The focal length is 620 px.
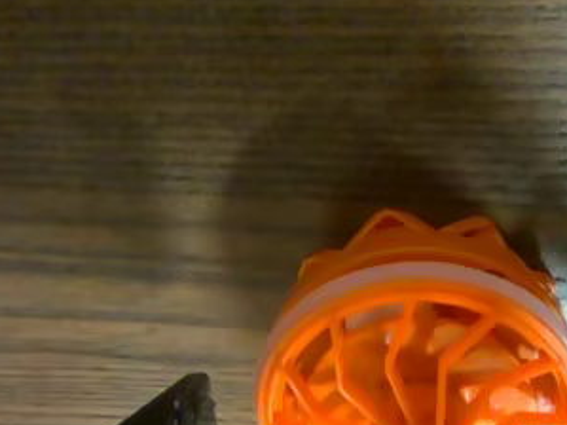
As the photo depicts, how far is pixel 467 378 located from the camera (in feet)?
0.283

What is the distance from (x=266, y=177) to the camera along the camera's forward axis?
0.108 m

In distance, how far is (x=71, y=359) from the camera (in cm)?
13.4

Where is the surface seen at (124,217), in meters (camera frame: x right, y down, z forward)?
(-0.027, 0.001, 0.117)

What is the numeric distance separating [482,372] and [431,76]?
4.6 centimetres

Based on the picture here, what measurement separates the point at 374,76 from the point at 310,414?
0.052m

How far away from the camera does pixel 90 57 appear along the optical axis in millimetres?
105

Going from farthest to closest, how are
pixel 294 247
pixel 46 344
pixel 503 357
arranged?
pixel 46 344, pixel 294 247, pixel 503 357

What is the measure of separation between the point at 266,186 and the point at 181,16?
0.031 metres

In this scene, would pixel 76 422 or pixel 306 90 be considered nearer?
pixel 306 90

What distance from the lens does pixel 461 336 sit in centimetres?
8.5

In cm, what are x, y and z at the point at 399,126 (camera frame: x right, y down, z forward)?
(1.9, -1.4, 9.8)

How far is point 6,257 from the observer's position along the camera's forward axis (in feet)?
0.413

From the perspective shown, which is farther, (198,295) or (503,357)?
(198,295)

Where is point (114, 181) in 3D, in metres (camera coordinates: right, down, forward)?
(-0.028, -0.006, 0.114)

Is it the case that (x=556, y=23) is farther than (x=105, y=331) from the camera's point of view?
No

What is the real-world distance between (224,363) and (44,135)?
53mm

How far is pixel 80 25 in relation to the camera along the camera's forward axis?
0.103m

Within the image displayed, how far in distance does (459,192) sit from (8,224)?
8.2 centimetres

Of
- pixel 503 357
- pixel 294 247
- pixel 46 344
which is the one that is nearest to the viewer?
pixel 503 357

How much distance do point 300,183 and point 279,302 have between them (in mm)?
25

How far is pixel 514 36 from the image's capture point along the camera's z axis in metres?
0.088

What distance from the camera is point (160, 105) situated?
106 millimetres
